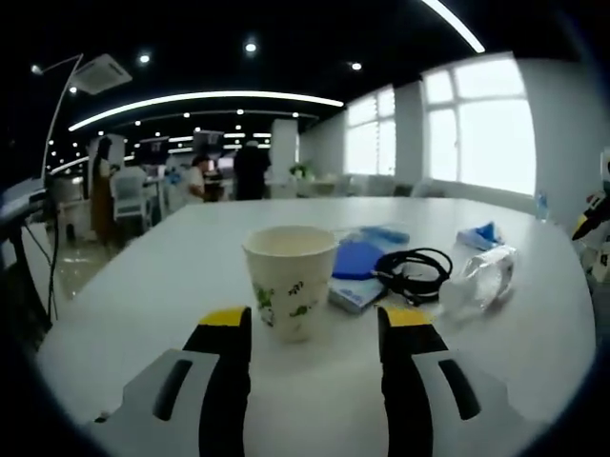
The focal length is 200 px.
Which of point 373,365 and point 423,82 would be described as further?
point 423,82

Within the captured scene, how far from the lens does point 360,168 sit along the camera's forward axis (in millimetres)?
4195

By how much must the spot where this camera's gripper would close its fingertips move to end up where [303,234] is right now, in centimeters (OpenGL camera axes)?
(-0.6, 4.0, -4.8)

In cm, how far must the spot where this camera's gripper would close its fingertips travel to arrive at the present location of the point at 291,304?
1.3

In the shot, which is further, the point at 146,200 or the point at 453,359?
the point at 146,200

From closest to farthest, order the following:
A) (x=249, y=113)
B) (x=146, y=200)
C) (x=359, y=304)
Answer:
(x=359, y=304) < (x=146, y=200) < (x=249, y=113)

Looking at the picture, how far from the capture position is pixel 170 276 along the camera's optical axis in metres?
0.216

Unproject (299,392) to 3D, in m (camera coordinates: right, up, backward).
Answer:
(-0.008, -0.106, -0.093)

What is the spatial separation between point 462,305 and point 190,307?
0.271 meters

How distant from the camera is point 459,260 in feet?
0.924

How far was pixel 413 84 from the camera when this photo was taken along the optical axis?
96.14 inches

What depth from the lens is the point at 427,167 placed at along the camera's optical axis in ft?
8.561

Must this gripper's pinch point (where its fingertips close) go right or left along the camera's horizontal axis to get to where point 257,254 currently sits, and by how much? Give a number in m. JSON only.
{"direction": "left", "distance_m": 0.030}

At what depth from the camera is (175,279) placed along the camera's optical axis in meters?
0.212

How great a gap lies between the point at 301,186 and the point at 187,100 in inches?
150.92

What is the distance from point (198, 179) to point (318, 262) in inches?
97.64

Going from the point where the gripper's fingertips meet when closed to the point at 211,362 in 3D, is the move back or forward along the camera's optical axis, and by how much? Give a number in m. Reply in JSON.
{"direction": "back", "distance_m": 0.069}

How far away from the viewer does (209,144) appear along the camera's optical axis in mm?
2735

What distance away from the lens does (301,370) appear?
11.2 centimetres

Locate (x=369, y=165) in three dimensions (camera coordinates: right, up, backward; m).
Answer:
(1.149, 1.178, -3.928)

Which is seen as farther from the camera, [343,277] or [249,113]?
[249,113]

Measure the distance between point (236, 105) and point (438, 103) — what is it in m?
4.548

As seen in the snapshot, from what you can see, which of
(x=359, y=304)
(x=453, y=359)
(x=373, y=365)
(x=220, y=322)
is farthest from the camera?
(x=359, y=304)

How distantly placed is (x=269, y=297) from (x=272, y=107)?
18.511 ft

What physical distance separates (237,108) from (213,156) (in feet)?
7.844

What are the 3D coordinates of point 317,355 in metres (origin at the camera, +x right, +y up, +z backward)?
(0.003, -0.098, -0.126)

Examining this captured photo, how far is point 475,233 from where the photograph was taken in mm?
332
